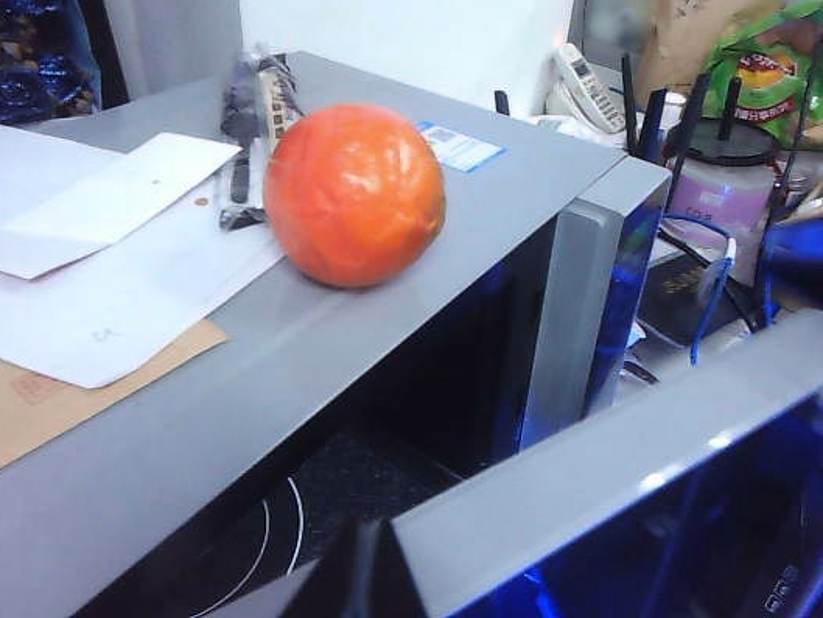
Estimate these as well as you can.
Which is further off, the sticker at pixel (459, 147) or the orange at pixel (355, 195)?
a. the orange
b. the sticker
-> b
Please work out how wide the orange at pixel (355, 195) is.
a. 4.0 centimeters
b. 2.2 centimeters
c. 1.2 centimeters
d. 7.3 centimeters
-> d
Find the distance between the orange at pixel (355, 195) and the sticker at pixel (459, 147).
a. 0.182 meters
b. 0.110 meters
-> a
